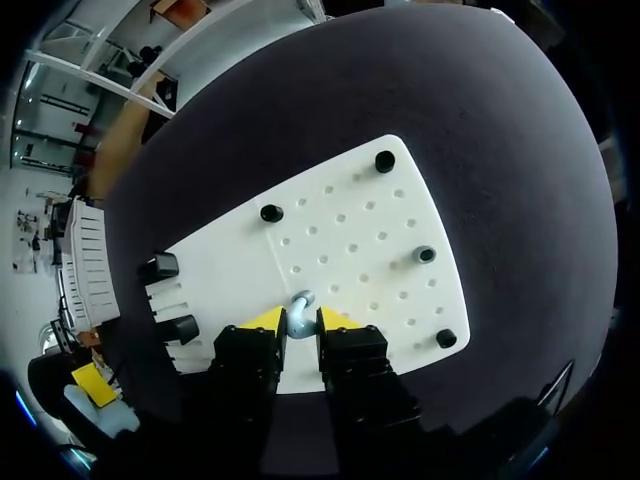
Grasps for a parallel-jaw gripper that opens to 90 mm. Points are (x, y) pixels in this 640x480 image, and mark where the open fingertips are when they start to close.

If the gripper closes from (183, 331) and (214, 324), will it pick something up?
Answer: Yes

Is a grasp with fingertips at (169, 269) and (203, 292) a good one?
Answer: No

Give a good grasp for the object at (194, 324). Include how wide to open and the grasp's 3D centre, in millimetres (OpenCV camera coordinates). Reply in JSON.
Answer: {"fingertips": [[182, 308], [207, 341]], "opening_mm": 39, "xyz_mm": [-102, 82, 159]}

